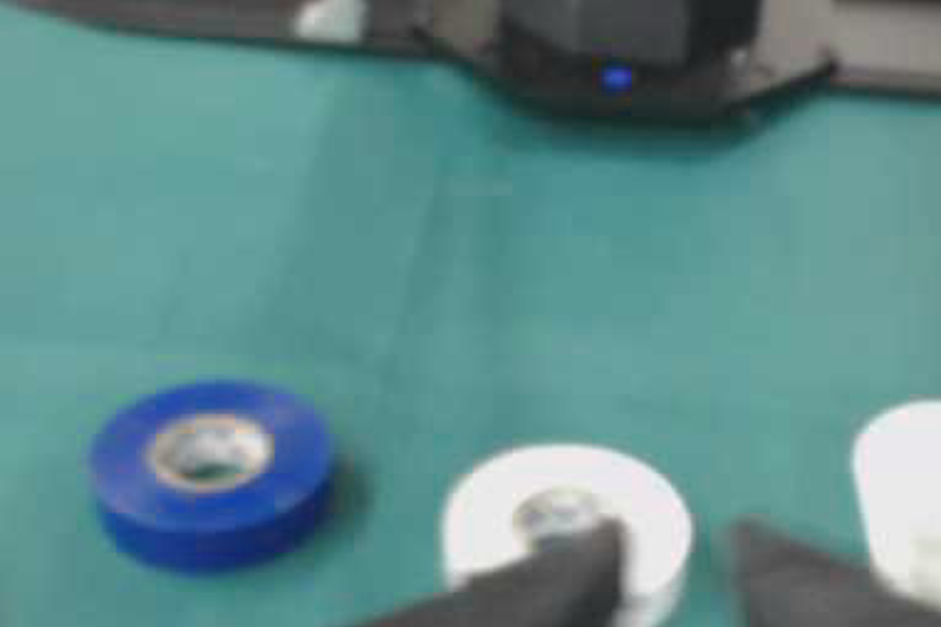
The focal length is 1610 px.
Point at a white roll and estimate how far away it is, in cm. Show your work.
Pixel: (538, 496)
Opposite edges: (451, 492), (686, 570)
Size in the image = √((686 − 451)² + (570 − 492)²) = 248 px
Actual size ≈ 7.7 cm
Depth = focal length × actual size / size in the image = 1610 × 7.7 / 248 = 50.0 cm
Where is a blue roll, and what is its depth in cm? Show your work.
Pixel: (211, 472)
Opposite edges: (98, 499), (332, 453)
Size in the image = √((332 − 98)² + (499 − 453)²) = 238 px
Actual size ≈ 7.1 cm
Depth = focal length × actual size / size in the image = 1610 × 7.1 / 238 = 48.0 cm
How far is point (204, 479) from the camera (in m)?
0.52
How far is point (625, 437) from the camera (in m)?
0.56
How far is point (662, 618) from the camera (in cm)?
49.2
